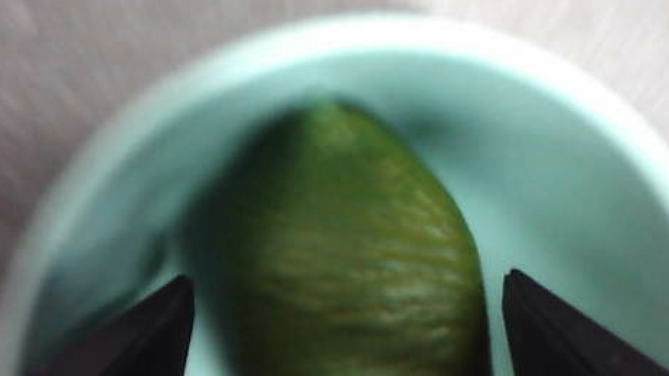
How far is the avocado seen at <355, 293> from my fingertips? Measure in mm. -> 19 millimeters.
